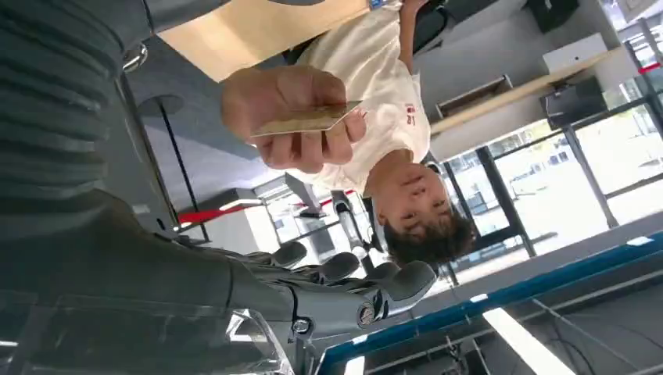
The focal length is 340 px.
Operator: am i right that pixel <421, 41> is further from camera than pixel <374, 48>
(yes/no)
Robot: Yes.
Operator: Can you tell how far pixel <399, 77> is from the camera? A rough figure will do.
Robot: 910 mm.
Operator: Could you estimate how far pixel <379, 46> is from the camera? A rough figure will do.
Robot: 860 mm.
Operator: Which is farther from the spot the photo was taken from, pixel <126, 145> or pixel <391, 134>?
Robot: Pixel <126, 145>.
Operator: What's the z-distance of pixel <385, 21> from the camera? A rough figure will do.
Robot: 856 mm.
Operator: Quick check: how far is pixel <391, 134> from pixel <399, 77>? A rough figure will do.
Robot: 158 mm.
